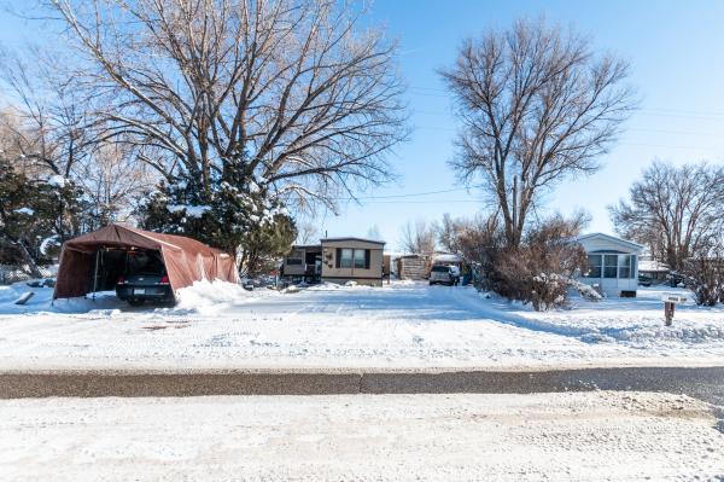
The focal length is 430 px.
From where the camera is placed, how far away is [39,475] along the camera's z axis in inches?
117

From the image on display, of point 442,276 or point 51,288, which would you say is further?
point 442,276

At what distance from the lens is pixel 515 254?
14.5m

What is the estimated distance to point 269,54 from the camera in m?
20.2

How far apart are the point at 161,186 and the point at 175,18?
279 inches

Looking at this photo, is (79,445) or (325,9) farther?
(325,9)

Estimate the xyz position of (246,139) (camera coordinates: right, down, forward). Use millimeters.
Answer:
(-6059, -5330, 22484)

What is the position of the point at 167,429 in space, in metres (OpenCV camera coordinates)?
(-1.74, 1.68, 3.82)

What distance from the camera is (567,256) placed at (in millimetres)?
13859

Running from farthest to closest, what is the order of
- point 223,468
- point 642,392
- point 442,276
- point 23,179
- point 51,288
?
1. point 442,276
2. point 23,179
3. point 51,288
4. point 642,392
5. point 223,468

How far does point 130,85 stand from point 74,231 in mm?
9294

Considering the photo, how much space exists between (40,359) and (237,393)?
3.66 meters

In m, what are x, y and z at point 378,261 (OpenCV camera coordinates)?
(1.15, 1.44, 30.09)

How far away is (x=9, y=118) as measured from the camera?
83.3 ft

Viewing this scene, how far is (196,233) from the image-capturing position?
61.0 ft

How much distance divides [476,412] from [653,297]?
2207 centimetres

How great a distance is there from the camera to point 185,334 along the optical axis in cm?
863

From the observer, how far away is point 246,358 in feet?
21.6

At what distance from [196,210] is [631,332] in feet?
53.1

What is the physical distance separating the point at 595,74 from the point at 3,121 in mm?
35464

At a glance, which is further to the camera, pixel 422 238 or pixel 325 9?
pixel 422 238

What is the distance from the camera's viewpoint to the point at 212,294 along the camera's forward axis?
14.5m

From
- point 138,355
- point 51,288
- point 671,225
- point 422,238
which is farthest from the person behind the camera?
point 422,238
